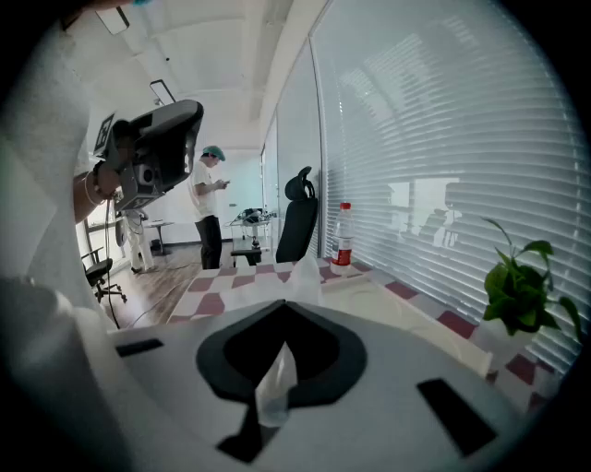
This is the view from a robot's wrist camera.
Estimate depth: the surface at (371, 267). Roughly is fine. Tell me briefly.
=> The camera is 19 in from the surface at (371, 267).
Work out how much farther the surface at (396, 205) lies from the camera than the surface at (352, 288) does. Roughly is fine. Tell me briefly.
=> My estimate is 6 in.
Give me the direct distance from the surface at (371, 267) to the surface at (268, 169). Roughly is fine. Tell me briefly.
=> Approximately 95 in.
